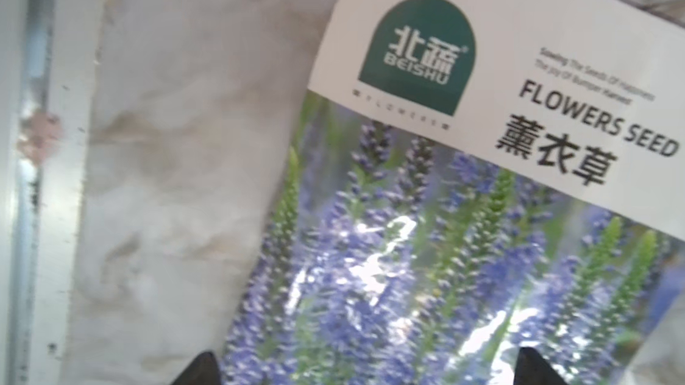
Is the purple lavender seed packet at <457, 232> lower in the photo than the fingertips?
no

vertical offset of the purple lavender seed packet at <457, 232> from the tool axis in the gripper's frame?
16 mm up

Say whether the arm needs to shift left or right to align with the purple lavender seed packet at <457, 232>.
right

